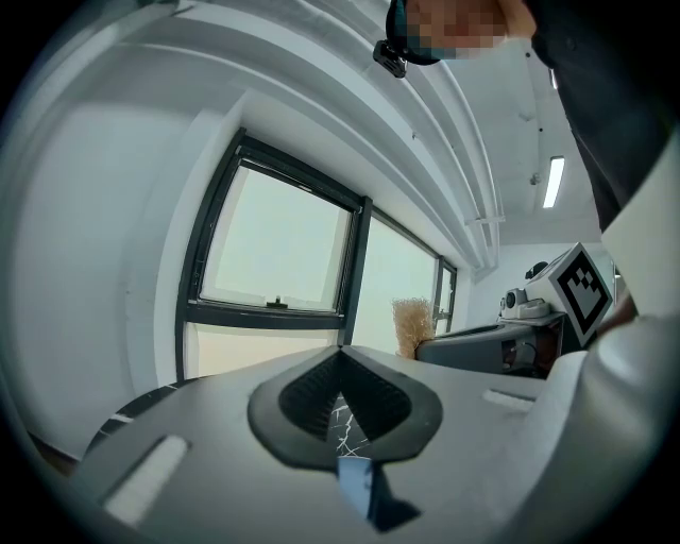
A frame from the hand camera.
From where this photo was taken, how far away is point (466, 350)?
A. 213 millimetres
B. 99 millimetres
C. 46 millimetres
B. 99 millimetres
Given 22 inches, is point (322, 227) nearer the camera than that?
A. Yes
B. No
B. No
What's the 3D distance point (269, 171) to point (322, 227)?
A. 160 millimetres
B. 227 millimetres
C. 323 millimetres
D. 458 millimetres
D. 458 millimetres
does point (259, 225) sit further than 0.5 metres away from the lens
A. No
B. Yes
B. Yes
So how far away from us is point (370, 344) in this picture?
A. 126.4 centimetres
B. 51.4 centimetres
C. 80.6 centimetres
A. 126.4 centimetres
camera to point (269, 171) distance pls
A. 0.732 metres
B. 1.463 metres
A. 0.732 metres
